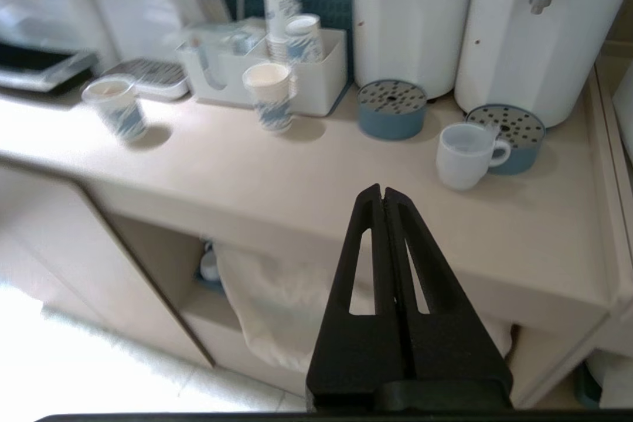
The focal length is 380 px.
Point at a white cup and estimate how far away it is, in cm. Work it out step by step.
Pixel: (267, 75)
Endpoints: (266, 62), (268, 130)
Size in the image = √((268 − 266)² + (130 − 62)²) = 68 px
True size ≈ 10.8 cm
Distance = focal length × true size / size in the image = 380 × 10.8 / 68 = 60.4 cm
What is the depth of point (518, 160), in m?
0.563
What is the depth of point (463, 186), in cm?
54.9
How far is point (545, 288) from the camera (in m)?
0.444
